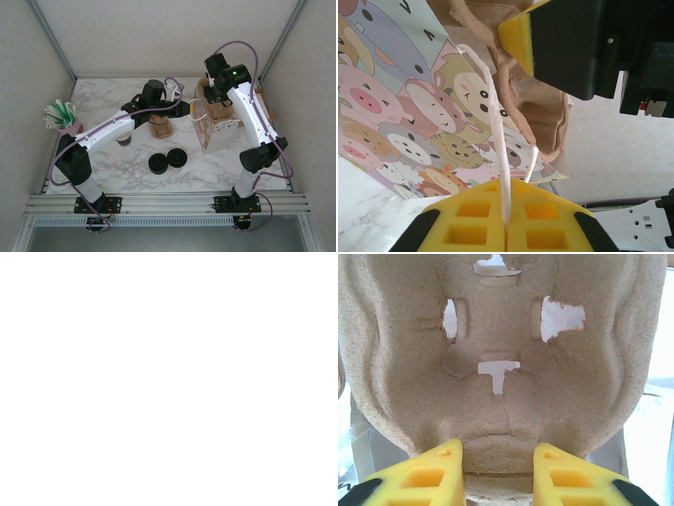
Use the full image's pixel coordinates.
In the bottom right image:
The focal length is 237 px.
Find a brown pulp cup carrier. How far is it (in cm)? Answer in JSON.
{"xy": [497, 308], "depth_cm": 12.3}
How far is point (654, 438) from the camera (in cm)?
40.6
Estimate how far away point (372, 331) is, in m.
0.08
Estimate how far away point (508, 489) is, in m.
0.09
